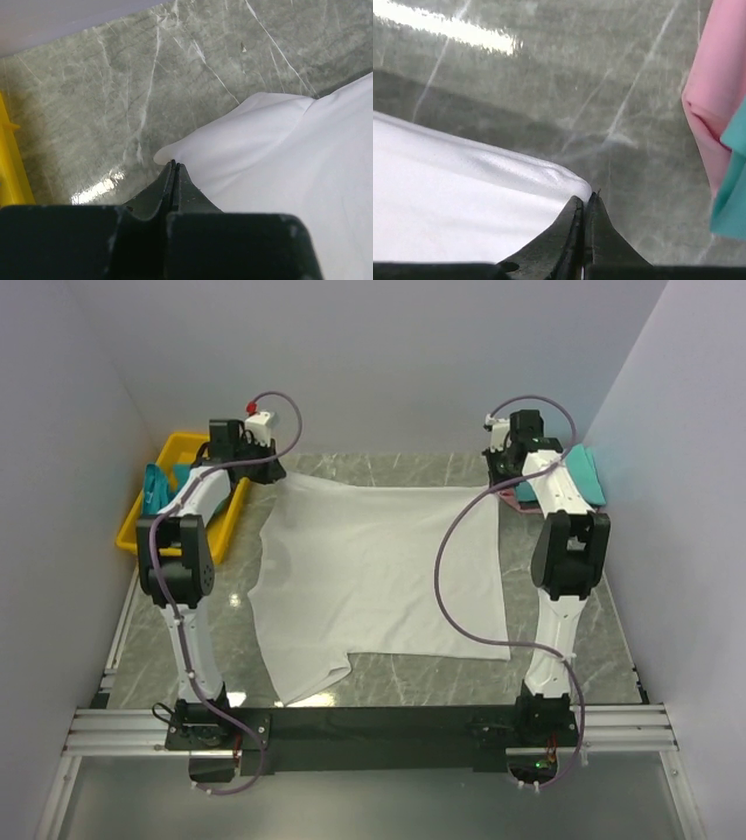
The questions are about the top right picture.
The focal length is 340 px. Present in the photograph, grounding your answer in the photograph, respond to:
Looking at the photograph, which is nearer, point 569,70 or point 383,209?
point 569,70

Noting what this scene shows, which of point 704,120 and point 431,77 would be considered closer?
point 704,120

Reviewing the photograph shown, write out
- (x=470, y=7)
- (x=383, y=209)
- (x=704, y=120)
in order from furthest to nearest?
(x=383, y=209) → (x=470, y=7) → (x=704, y=120)

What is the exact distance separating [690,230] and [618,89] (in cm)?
11.3

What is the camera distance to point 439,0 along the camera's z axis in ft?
0.723

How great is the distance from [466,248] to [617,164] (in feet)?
0.407

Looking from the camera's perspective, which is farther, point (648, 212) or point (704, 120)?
point (648, 212)

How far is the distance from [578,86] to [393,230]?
16.9 centimetres

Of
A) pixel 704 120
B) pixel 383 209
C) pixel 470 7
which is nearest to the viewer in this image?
pixel 704 120

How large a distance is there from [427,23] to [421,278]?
0.718 ft

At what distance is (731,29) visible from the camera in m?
0.186

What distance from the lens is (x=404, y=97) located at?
0.775 ft

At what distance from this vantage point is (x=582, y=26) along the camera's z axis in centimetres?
21.4

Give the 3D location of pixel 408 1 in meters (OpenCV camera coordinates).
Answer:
(-0.091, -0.084, 0.223)

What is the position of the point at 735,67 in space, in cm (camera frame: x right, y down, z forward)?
(10.0, -4.1, 18.6)

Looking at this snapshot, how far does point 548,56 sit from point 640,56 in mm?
58

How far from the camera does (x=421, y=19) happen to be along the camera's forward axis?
0.224 m

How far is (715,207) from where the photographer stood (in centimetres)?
17.6

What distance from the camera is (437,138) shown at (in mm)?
222

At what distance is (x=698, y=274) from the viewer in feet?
0.102

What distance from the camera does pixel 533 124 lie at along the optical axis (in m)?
0.230

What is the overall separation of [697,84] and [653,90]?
3.2cm

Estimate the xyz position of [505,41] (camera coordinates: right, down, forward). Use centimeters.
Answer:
(-3.3, -6.1, 22.1)
